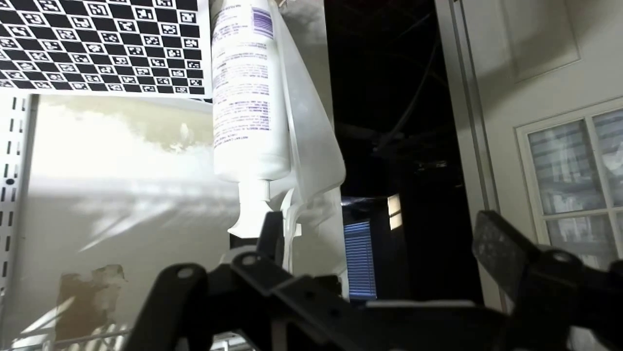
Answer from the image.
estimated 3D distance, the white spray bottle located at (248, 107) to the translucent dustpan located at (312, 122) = 2.9 inches.
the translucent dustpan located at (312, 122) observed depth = 12.8 inches.
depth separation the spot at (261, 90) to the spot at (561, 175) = 32.9 inches.
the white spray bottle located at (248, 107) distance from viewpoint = 14.1 inches.
